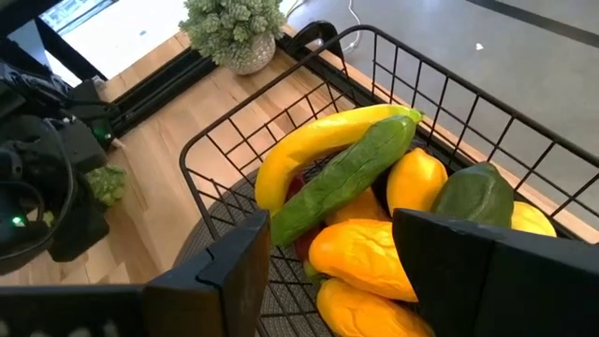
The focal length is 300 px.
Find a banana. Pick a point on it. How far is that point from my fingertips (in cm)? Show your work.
Where the fingertips would meet: at (335, 220), depth ≈ 10.9 cm
Banana: at (323, 144), depth ≈ 29.0 cm
Forward = object depth - fingertip depth = 29.0 - 10.9 = 18.1 cm
Right of the fingertips ≈ 0.6 cm
Down from the fingertips ≈ -4.2 cm
Distance = sqrt(forward^2 + right^2 + down^2) = sqrt(18.1^2 + 0.6^2 + (-4.2)^2) = 18.6 cm
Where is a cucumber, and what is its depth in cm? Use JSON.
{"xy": [351, 178], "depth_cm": 24.7}
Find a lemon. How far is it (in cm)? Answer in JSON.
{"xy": [418, 183], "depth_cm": 23.6}
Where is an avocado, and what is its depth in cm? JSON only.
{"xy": [473, 197], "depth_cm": 19.7}
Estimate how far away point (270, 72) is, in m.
0.489
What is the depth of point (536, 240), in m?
0.060
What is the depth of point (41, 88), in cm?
43.6
